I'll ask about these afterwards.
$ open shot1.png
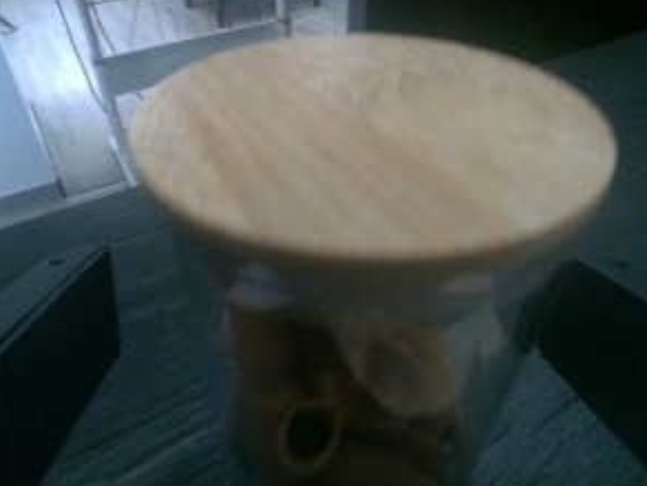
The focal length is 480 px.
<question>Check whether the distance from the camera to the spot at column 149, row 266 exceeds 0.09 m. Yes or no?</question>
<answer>yes</answer>
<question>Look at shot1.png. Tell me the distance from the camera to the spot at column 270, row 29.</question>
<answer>1.977 m</answer>
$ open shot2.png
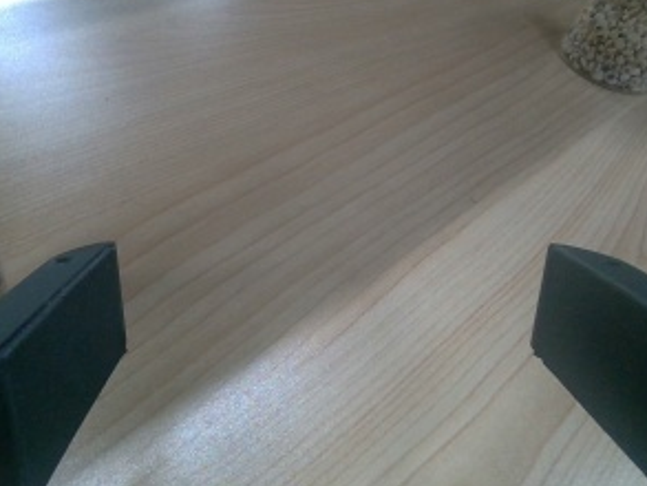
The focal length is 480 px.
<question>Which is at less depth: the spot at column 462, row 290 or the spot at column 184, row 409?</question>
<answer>the spot at column 184, row 409</answer>
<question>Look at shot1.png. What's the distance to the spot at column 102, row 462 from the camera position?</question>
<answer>0.114 m</answer>
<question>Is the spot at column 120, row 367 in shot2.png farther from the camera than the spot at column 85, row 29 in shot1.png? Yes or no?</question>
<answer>no</answer>
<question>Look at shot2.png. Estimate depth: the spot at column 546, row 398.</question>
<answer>0.161 m</answer>
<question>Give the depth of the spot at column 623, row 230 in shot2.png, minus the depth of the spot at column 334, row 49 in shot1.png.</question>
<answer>0.128 m</answer>
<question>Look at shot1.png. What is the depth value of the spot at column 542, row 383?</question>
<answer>0.135 m</answer>
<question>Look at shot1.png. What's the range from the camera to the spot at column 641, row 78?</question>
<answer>0.295 m</answer>
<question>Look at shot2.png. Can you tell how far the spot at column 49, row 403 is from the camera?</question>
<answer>0.067 m</answer>
